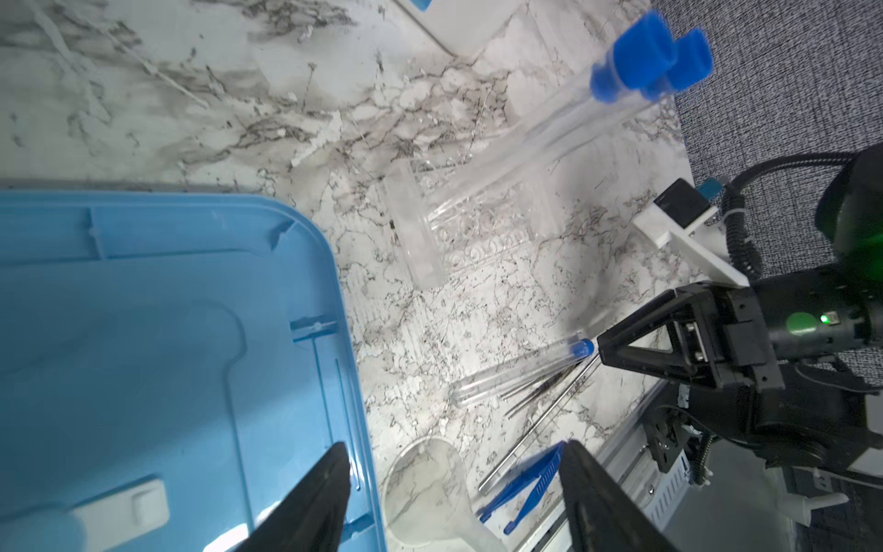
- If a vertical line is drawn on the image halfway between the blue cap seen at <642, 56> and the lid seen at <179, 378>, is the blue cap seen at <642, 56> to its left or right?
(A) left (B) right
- B
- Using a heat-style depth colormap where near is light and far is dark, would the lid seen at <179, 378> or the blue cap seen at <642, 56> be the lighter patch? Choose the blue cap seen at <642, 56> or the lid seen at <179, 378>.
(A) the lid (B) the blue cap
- B
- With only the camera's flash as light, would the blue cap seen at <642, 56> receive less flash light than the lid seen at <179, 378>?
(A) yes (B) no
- B
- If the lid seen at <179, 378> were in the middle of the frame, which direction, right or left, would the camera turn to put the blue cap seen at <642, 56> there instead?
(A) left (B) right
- B
